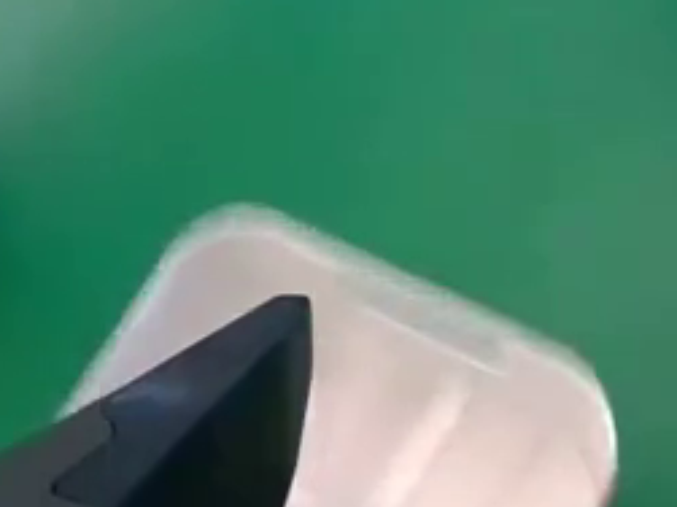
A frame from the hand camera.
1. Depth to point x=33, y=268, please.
~37.9 cm
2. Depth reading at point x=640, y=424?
~27.8 cm
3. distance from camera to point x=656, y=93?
~31.6 cm
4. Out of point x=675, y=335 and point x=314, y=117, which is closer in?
point x=675, y=335
